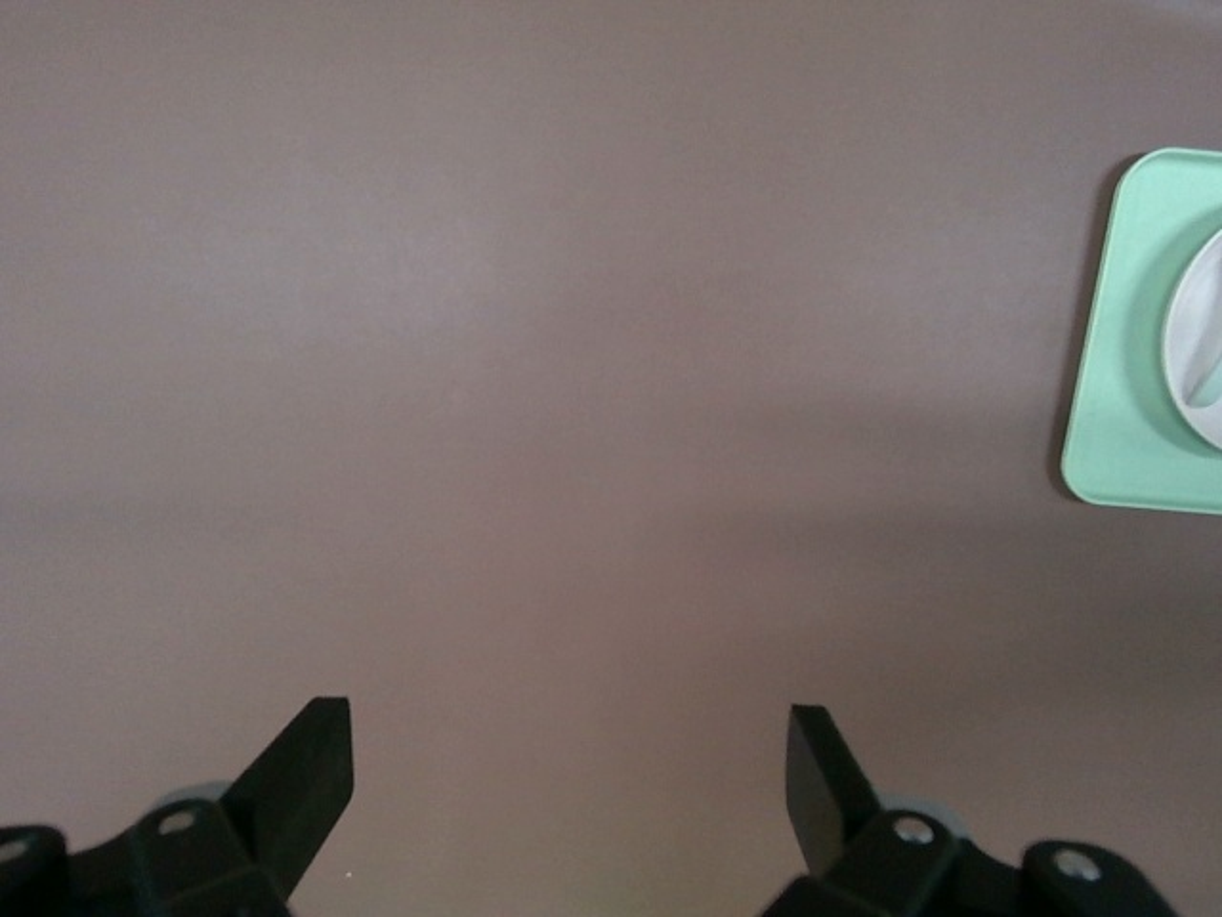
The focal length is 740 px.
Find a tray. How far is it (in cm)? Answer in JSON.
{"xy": [1135, 453], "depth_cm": 57.7}
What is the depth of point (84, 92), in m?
0.535
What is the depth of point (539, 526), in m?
0.588
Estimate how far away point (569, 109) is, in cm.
53.8
